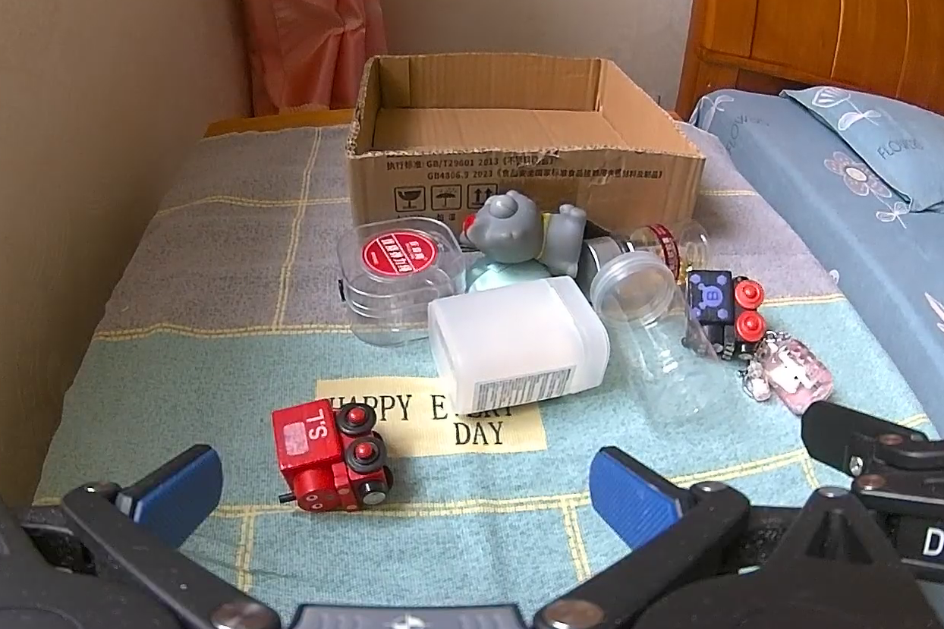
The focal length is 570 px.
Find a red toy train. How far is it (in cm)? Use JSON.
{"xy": [332, 453], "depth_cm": 24.6}
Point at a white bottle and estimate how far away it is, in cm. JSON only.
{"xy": [517, 343], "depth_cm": 27.9}
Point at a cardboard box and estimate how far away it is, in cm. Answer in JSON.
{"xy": [524, 165], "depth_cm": 35.5}
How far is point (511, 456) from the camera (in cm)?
27.6
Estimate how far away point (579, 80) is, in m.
0.549
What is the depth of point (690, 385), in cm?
30.3
